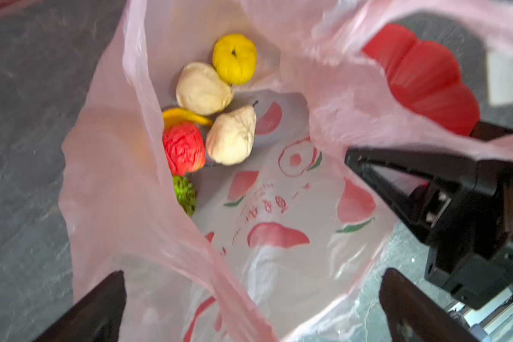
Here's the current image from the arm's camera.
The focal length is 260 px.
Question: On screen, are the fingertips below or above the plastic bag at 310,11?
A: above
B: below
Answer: B

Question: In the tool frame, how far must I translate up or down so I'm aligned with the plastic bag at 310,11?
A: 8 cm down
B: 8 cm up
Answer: B

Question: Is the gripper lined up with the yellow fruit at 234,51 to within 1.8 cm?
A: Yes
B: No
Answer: B

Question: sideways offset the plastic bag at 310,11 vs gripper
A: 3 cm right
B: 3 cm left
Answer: A

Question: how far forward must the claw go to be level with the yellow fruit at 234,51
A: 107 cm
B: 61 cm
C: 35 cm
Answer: C

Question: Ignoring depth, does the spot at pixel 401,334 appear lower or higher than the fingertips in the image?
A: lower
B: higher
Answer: A

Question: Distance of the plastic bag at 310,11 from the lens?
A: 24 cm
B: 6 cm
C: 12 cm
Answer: C

